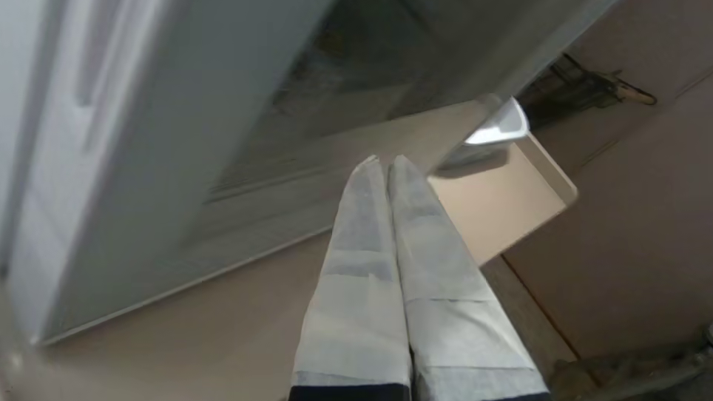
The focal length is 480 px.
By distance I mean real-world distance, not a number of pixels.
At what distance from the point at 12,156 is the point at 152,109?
0.296ft

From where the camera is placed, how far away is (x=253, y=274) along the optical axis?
1.273 ft

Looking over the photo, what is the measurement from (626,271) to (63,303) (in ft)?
6.810

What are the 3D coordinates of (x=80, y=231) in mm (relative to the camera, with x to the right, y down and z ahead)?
(-107, 12, 184)

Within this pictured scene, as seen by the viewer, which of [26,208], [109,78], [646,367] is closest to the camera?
[109,78]

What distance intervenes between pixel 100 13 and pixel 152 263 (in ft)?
0.512

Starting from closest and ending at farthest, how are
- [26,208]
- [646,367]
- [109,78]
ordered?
[109,78]
[26,208]
[646,367]

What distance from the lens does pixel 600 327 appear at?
2039 mm

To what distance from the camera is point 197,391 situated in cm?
31.0

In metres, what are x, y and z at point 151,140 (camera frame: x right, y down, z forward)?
(-0.070, -0.021, 0.163)

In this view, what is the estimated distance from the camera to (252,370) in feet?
1.116

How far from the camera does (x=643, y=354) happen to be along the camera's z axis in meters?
1.876

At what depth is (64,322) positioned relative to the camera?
25.0 centimetres

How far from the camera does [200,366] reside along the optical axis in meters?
0.321

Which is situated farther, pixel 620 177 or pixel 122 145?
pixel 620 177

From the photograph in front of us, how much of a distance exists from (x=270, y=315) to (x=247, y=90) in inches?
9.45

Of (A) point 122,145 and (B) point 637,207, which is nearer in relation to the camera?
(A) point 122,145

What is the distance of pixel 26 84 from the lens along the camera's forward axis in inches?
6.71

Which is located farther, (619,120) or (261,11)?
(619,120)

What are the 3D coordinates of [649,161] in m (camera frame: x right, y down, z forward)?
(1.048, -0.140, 1.752)

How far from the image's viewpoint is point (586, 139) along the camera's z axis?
1.856 m

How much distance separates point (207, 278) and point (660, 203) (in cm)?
187.2

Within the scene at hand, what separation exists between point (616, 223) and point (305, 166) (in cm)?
191.2
